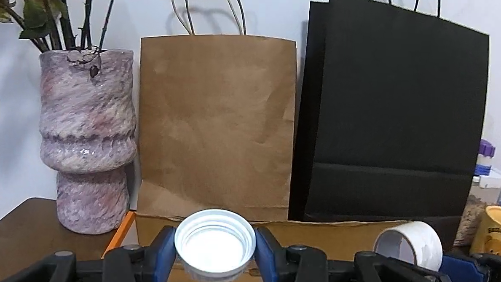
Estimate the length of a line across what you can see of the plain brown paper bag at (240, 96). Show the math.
Real size ≈ 20.5 cm
Endpoints: (140, 93), (294, 99)
Size in pixels = √((294 - 140)² + (99 - 93)²) = 154 px
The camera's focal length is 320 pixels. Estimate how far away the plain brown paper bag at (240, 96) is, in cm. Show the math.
Distance = focal length · real size / size in pixels = 320 · 20.5 / 154 = 42.6 cm
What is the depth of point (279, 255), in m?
0.110
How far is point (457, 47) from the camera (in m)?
0.299
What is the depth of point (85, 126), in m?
0.342
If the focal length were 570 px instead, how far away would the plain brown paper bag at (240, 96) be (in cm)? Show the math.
Distance = focal length · real size / size in pixels = 570 · 20.5 / 154 = 75.9 cm
